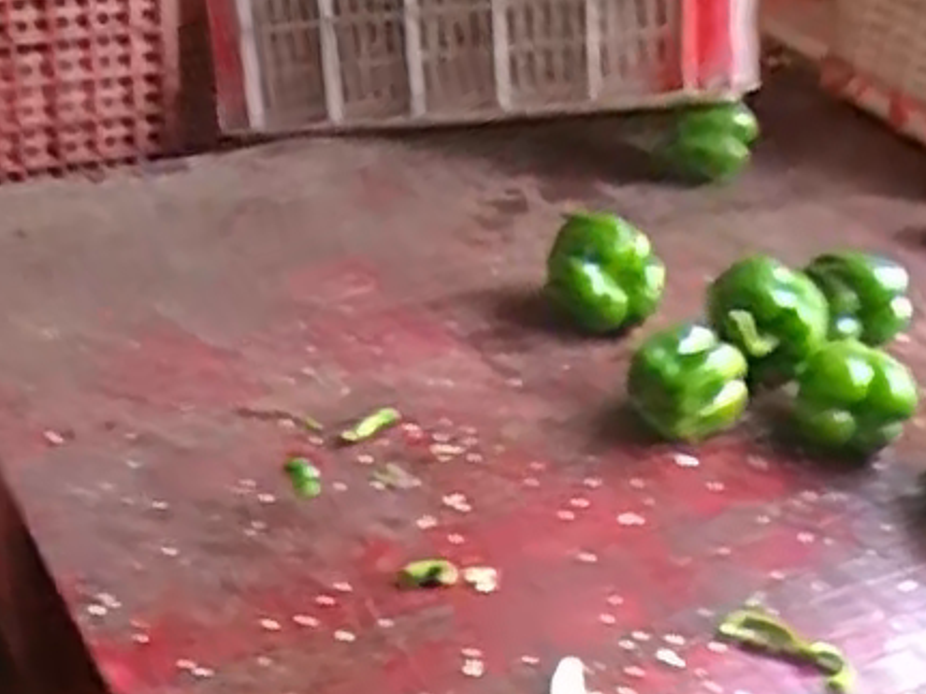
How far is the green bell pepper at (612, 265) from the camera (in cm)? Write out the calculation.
Opposite edges: (603, 211), (603, 336)
True size ~ 9.3 cm
Size in pixels = 336 - 211 = 125 px
Focal length ~ 1330 px
Distance from the camera = focal length * true size / size in pixels = 1330 * 9.3 / 125 = 99.0 cm
